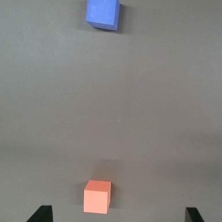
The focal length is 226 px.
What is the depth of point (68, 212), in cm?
64.9
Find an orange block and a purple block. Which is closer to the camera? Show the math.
Orange block: pixel (97, 196), depth ≈ 57.1 cm
Purple block: pixel (103, 10), depth ≈ 46.4 cm
Compare the depths: 46.4 < 57.1
Closer: purple block
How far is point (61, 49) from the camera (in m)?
0.541
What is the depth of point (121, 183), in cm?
62.2
